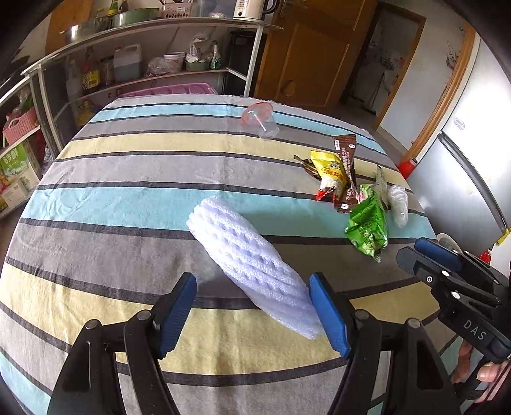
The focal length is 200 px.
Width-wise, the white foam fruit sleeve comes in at 33 millimeters.
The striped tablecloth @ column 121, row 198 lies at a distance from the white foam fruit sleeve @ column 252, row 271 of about 136 millimeters.
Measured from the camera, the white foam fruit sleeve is 116 millimeters away.
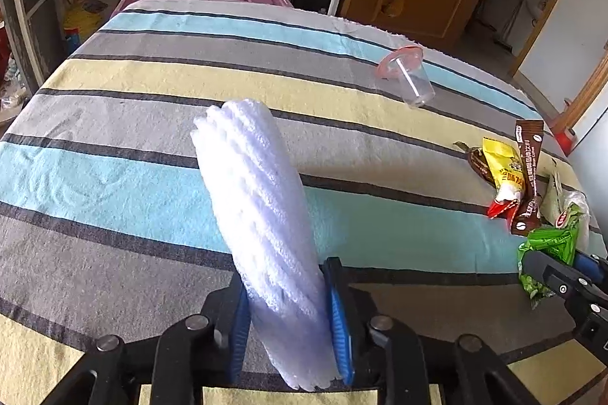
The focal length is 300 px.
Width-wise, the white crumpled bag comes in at 30 millimeters.
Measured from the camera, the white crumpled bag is 105 millimeters away.
